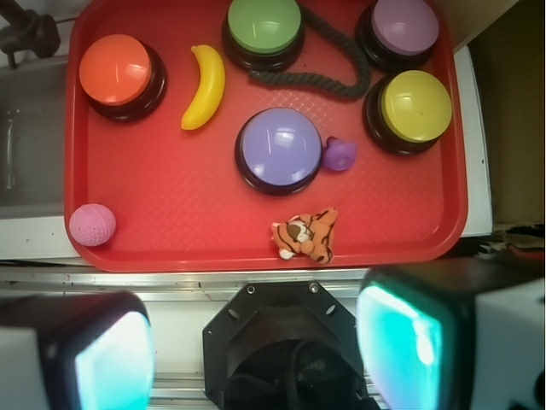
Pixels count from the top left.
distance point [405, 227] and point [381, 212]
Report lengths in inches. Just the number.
1.2
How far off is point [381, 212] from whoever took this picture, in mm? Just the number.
288
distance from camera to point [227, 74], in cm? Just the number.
29.1
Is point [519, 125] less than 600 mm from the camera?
yep
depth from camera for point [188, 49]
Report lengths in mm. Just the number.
292
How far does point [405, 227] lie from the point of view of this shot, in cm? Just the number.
28.9
